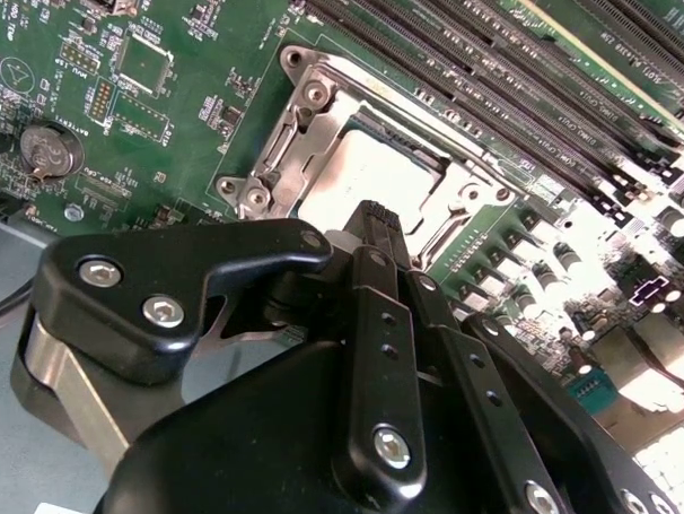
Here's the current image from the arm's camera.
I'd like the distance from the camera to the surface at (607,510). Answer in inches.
3 inches.
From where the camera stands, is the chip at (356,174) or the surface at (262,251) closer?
The surface at (262,251).
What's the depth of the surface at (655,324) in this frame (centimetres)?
20 centimetres.
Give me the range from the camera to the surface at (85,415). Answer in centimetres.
7 centimetres.
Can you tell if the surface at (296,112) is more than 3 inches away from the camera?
Yes.
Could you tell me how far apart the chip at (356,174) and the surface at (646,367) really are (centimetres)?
15 centimetres.
